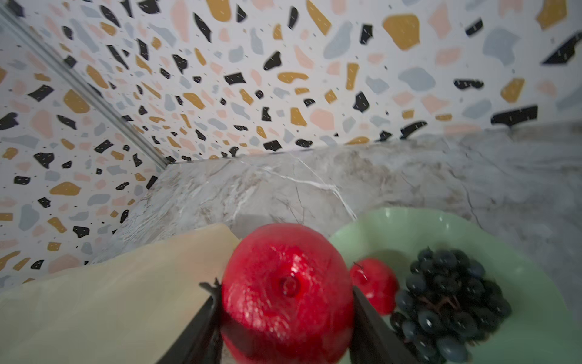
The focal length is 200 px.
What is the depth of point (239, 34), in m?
0.398
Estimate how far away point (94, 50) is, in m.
0.530
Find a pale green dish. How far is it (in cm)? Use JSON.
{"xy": [520, 343], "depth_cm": 18.4}
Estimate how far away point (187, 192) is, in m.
0.625
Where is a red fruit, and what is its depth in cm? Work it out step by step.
Location: (288, 293)
Endpoints: (222, 293), (352, 293)
Apparent size = 352 - 222 = 130 px
Actual size ~ 4.7 cm
Distance from the camera = focal length * actual size / apparent size = 200 * 4.7 / 130 = 7.2 cm
